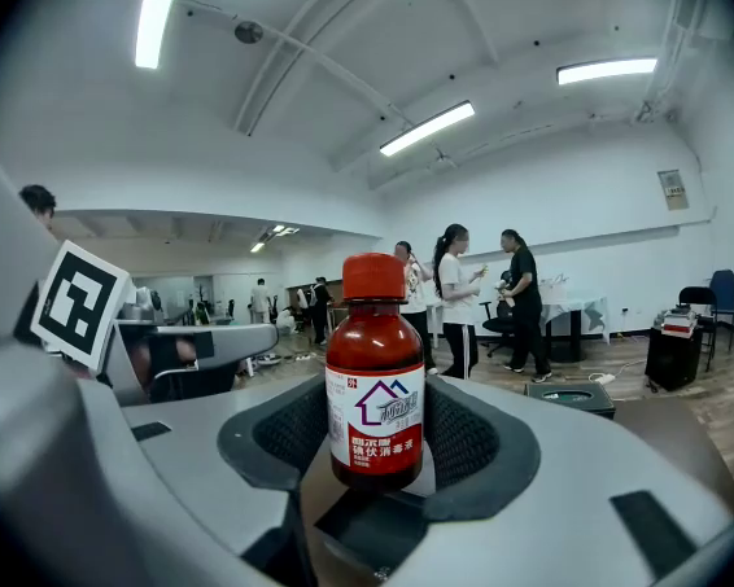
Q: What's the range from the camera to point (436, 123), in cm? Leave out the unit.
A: 179.5
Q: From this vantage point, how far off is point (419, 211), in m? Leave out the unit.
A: 3.816
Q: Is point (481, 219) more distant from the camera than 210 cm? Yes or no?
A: Yes
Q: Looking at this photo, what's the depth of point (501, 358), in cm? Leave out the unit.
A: 239.6
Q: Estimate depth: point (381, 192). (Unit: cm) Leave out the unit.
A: 422.3
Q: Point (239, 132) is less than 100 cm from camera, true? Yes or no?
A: No
